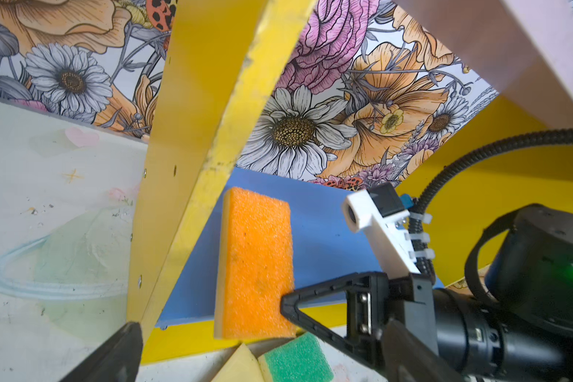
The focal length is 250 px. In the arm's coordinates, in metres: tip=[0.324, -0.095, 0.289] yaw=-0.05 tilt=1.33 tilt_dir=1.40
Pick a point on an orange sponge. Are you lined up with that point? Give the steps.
Orange sponge: pixel (255, 262)
Going straight down, the gripper lands: below the image
Offset right in the image: about 0.031 m
Offset up in the image: about 0.086 m
Image right, in the arm's axes = (cos(yaw), sin(yaw)) = (cos(-0.05), sin(-0.05)) = (0.999, -0.050)
Image up, in the arm's axes = (-sin(yaw), cos(yaw)) = (0.050, 0.999)
Move = offset right * image right + offset up * image up = 0.031 * (0.999, -0.050) + 0.086 * (0.050, 0.999) = (0.035, 0.084) m
Target = tip + move = (0.324, -0.095) + (0.035, 0.084) = (0.359, -0.011) m
Length of the move = sqrt(0.035^2 + 0.084^2) = 0.091 m
Lined up (within 0.02 m)? 0.091 >= 0.02, so no
